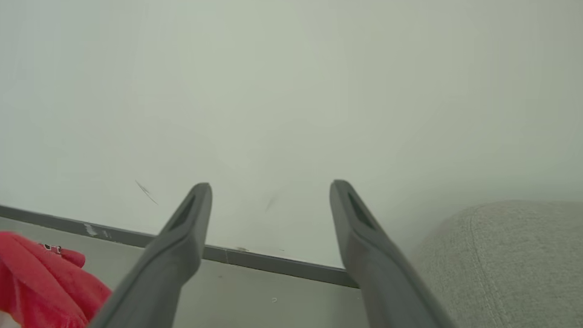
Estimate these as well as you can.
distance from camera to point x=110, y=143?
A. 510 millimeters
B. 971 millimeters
A
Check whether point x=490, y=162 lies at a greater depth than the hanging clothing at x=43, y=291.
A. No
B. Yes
B
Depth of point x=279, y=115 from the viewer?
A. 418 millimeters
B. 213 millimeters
A
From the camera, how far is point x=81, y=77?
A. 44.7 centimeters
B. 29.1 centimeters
A
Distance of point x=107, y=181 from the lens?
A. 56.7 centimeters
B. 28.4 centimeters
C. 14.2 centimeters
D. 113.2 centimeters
A
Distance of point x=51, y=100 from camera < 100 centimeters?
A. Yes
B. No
A
